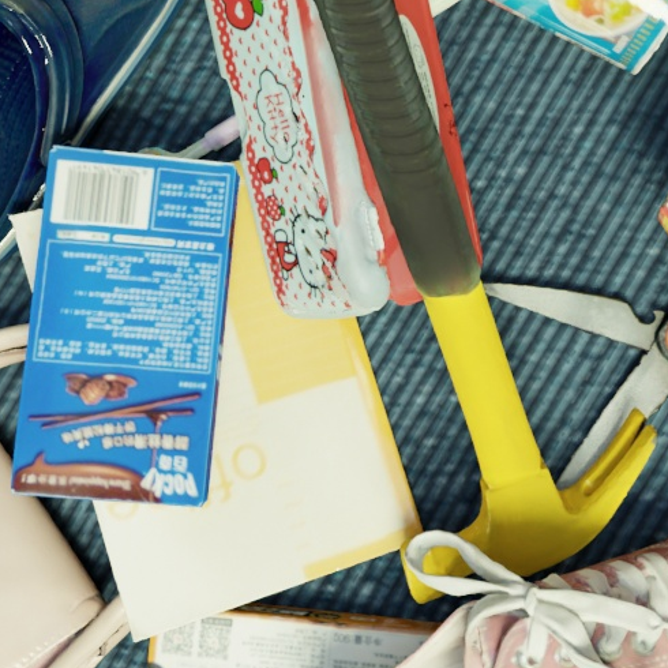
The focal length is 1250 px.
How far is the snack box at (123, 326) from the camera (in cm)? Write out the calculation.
Edges: (144, 155), (107, 499)
Real size ≈ 15.7 cm
Size in the image = √((144 − 107)² + (499 − 155)²) = 346 px
Depth = focal length × real size ÷ size in the image = 1250 × 15.7 ÷ 346 = 56.7 cm
